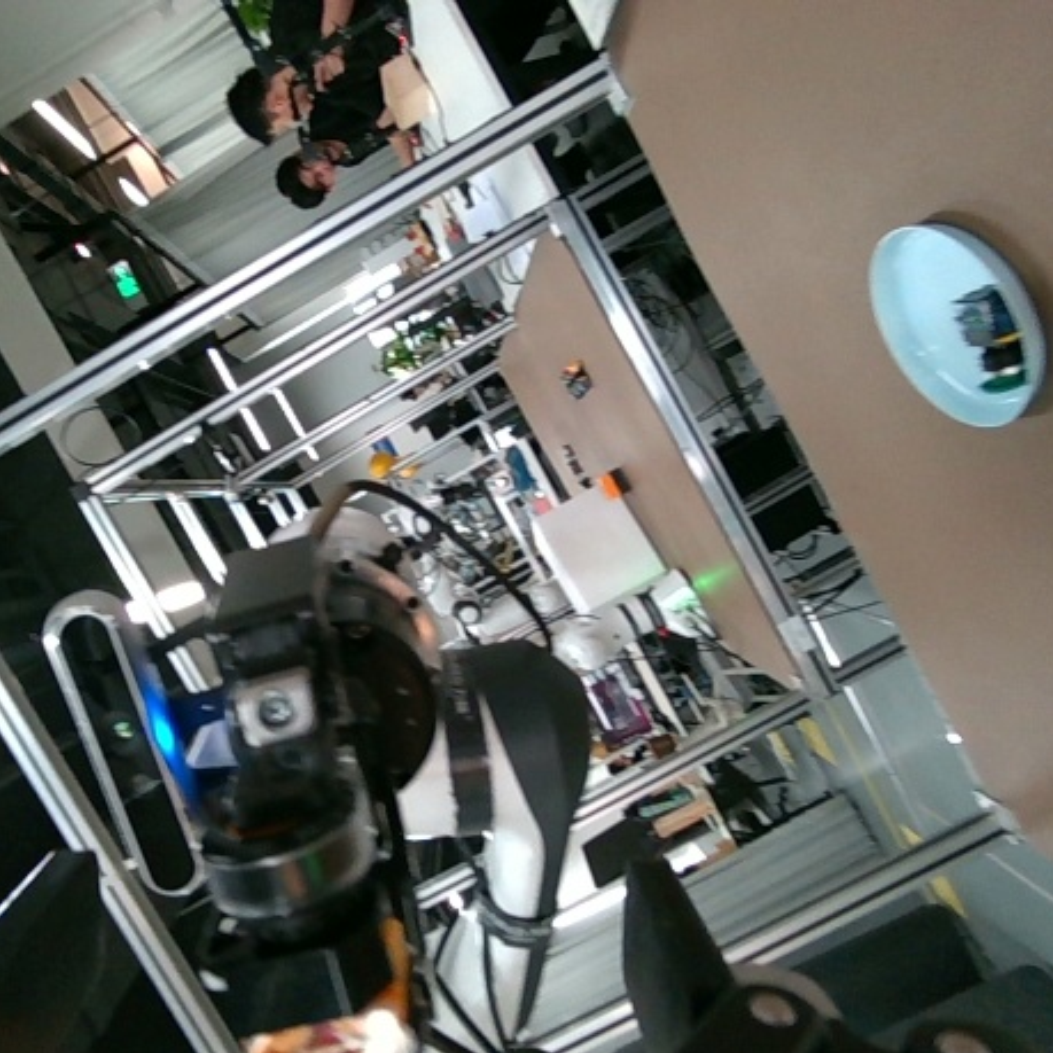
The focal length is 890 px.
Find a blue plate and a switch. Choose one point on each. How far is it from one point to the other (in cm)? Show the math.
Blue plate: at (957, 324), depth ≈ 69.4 cm
Switch: at (1001, 356), depth ≈ 67.8 cm
Offset in the image plane ≈ 3.8 cm
Depth offset = 69.4 - 67.8 = 1.6 cm
Straight-line distance = sqrt(offset in the image plane^2 + depth offset^2) = sqrt(3.8^2 + 1.6^2) = 4.1 cm
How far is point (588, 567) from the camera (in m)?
2.631
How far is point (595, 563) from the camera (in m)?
2.634
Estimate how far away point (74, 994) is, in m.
0.139
